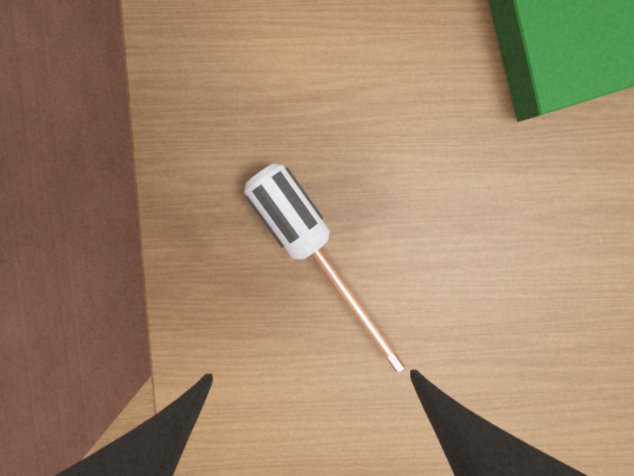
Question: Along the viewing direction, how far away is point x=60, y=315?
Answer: approx. 546 mm

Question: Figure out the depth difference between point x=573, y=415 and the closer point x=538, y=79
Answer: approx. 46 mm

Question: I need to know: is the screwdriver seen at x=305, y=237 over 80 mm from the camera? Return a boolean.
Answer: true

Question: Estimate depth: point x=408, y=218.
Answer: approx. 214 mm

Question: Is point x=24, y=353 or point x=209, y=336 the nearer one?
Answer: point x=209, y=336

